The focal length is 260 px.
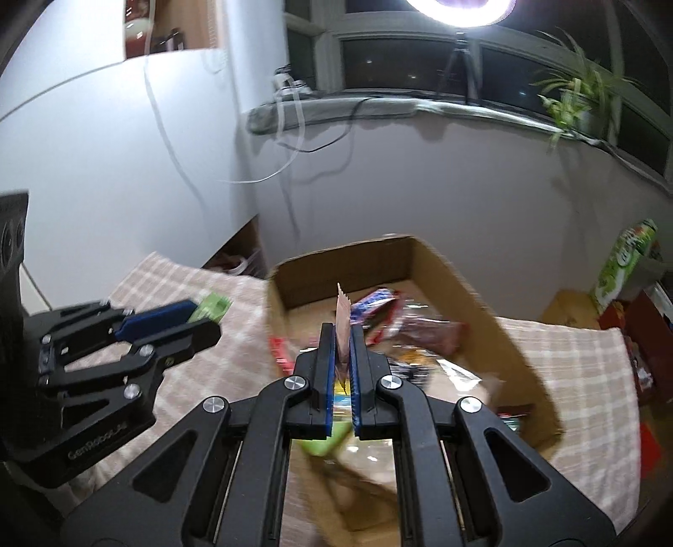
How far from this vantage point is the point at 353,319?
0.249 metres

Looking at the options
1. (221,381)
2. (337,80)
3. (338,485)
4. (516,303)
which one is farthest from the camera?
(337,80)

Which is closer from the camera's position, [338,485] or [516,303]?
[338,485]

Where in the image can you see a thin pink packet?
[343, 314]

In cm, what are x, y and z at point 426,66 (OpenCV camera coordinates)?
(42.8, -96.4, 92.6)

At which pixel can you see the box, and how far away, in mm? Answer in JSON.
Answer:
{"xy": [483, 319], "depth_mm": 194}

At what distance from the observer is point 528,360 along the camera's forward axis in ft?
0.481

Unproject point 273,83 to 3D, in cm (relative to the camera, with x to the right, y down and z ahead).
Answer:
(-20.9, -58.6, 66.8)

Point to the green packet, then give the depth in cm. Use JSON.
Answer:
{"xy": [213, 306], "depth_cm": 14.9}

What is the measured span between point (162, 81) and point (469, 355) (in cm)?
67.8

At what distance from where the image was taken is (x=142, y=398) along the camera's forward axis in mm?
69

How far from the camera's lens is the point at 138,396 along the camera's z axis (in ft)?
0.223

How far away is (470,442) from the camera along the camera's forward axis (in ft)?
0.164

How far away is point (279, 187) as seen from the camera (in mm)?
696

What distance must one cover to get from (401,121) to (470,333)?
46.5cm

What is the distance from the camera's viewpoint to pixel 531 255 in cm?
55.5

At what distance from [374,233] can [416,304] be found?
474 millimetres

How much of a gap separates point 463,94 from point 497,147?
14.9 centimetres

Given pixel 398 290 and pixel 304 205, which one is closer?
pixel 398 290

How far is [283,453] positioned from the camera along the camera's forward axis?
2.06 inches
